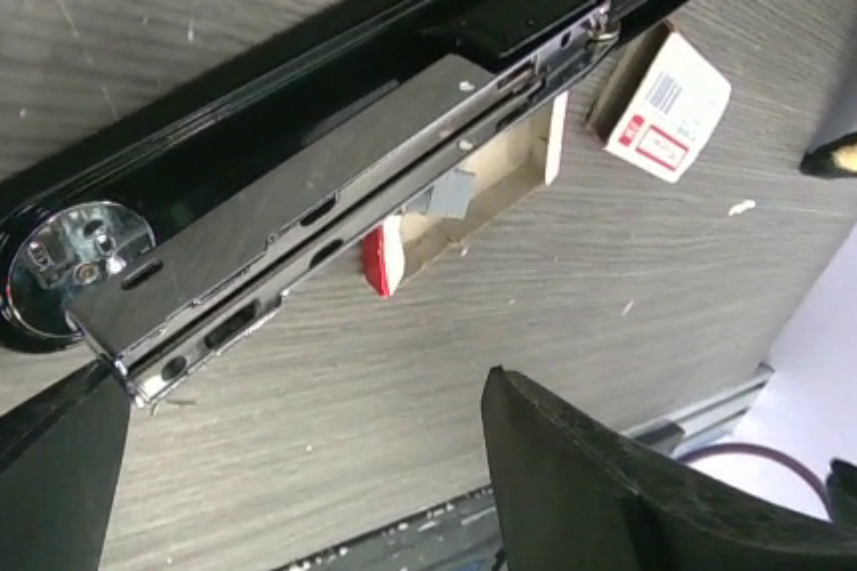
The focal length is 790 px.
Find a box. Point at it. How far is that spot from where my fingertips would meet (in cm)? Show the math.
Where the fingertips would meet: at (302, 379), depth ≈ 14.9 cm
Box: at (658, 112), depth ≈ 25.1 cm
Ahead = object depth - fingertip depth = 25.1 - 14.9 = 10.2 cm
Right of the fingertips ≈ 11.3 cm
Down from the fingertips ≈ -7.4 cm
Distance = sqrt(ahead^2 + right^2 + down^2) = sqrt(10.2^2 + 11.3^2 + (-7.4)^2) = 16.9 cm
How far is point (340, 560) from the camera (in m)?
0.308
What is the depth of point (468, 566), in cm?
41.1
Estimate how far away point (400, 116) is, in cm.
15.2
